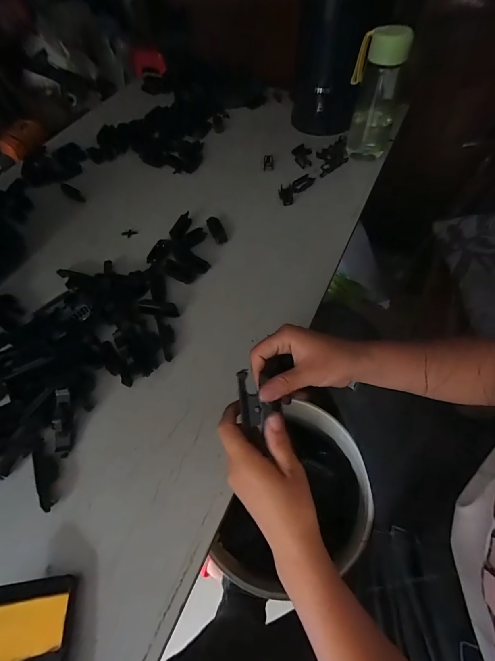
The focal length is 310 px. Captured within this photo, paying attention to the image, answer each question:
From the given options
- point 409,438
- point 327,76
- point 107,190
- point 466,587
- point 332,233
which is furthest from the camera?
point 327,76

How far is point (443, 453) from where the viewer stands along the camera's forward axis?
0.40 metres

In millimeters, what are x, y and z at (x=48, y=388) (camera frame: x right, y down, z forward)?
(-255, 74, 394)

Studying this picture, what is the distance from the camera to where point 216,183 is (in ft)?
2.04

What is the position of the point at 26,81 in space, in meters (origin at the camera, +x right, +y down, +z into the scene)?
(-1.221, -1.377, 1.702)

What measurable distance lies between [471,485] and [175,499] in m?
0.33

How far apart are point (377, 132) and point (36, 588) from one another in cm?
84.3

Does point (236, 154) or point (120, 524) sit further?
point (236, 154)

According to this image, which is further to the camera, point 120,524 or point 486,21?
point 486,21

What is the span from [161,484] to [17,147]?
2.06 metres

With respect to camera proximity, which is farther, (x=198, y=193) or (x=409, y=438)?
(x=198, y=193)

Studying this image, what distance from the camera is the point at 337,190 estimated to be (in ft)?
1.92

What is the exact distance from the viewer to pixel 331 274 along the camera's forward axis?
0.50 m

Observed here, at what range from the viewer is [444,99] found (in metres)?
0.78

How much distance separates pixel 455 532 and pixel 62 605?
1.283ft

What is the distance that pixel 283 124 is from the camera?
70.7 centimetres

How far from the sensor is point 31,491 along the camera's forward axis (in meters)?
0.34

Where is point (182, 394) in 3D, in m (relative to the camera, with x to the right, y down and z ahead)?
(-0.083, 0.081, 0.394)

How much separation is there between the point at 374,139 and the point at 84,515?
2.587 ft

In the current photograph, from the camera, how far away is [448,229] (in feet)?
2.51

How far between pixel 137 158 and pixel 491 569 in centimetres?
87.4

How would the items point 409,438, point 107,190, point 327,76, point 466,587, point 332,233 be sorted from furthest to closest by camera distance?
point 327,76 → point 107,190 → point 332,233 → point 409,438 → point 466,587

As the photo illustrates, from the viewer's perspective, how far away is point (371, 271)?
41.75 inches
